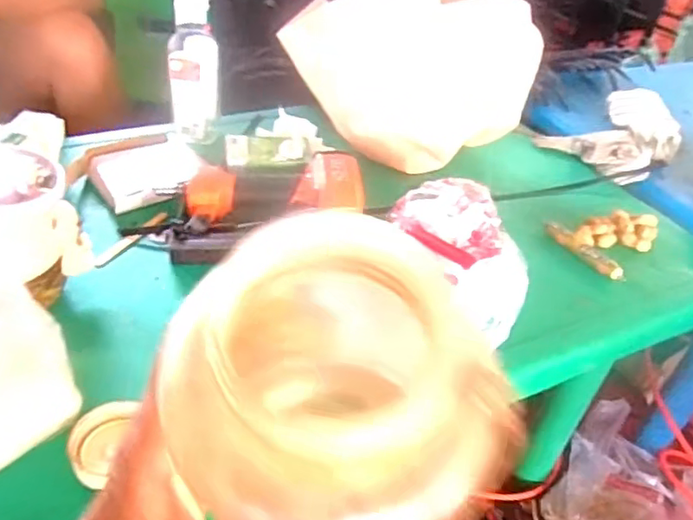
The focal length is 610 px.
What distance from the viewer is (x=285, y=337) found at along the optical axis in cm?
23.4

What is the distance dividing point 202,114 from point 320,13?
0.21m

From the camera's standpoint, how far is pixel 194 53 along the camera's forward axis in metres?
0.79

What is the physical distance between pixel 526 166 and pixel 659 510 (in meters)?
0.55

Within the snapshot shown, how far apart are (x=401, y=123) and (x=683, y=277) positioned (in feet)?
1.26

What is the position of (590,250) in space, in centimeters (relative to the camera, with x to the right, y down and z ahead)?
(27.7, -1.0, 71.1)

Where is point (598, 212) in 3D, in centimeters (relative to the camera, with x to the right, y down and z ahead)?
(31.1, -5.8, 77.5)

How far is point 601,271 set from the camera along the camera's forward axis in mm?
689

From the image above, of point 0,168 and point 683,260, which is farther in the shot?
point 683,260

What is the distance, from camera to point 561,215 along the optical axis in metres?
0.77

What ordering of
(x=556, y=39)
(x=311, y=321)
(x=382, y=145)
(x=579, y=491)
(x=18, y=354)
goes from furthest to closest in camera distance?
(x=556, y=39) > (x=579, y=491) > (x=382, y=145) > (x=18, y=354) > (x=311, y=321)

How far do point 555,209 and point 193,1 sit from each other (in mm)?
517

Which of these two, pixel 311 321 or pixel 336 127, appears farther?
pixel 336 127

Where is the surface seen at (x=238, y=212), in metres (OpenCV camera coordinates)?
(-0.133, -0.057, 0.733)

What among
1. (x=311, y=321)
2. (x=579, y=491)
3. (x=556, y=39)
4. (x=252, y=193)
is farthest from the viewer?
(x=556, y=39)

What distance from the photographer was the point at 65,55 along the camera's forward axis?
1075mm

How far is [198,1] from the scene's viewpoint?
752mm

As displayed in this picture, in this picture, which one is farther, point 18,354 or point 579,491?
point 579,491

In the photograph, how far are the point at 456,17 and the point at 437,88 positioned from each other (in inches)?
4.26

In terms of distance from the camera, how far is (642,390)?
43.78 inches

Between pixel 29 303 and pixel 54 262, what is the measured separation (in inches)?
3.11

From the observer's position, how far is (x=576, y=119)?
1015mm

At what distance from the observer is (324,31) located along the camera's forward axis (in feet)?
2.65
